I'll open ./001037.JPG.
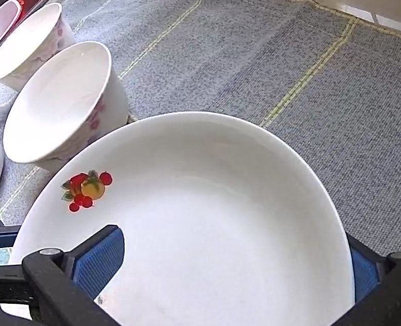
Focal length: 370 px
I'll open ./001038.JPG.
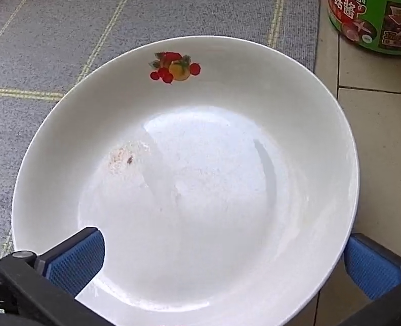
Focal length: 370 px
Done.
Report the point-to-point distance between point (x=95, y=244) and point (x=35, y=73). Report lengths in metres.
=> About 0.241 m
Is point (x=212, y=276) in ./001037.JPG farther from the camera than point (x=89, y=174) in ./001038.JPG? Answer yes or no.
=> No
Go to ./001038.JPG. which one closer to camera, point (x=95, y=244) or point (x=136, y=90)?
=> Point (x=95, y=244)
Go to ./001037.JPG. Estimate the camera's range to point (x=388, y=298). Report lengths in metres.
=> About 0.067 m
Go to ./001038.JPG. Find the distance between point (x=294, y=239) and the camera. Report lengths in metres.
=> About 0.160 m
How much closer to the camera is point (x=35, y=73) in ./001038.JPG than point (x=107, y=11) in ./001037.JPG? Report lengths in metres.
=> 0.103 m
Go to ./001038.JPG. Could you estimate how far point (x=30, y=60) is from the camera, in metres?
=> About 0.320 m
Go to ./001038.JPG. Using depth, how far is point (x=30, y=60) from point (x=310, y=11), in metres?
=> About 0.252 m
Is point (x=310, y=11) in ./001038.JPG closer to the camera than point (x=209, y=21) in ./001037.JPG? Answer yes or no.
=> Yes
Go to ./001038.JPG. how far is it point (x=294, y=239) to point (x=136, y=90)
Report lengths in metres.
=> About 0.120 m
